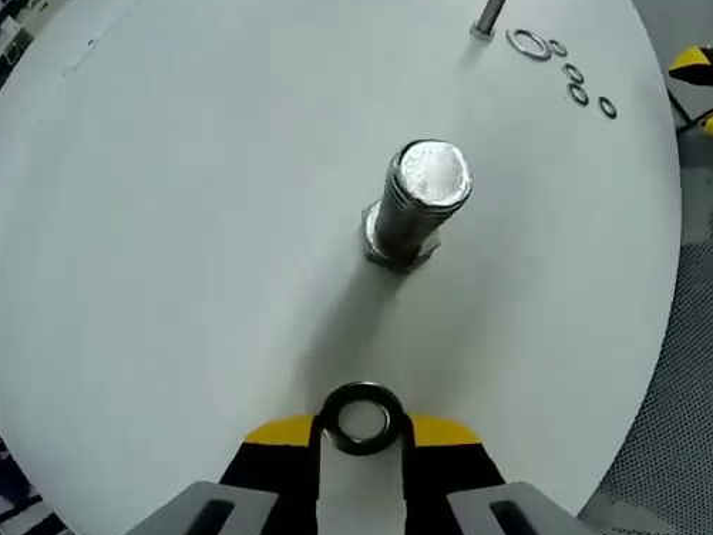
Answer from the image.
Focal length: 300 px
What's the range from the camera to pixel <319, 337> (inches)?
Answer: 4.9 in
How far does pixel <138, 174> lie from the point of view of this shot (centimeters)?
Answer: 13.4 cm
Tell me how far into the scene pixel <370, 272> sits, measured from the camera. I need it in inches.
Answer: 5.0 in
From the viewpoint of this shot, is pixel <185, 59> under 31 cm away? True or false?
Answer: True
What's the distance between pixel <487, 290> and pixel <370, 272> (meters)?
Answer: 0.053 m
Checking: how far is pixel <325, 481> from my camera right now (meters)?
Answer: 0.117 m
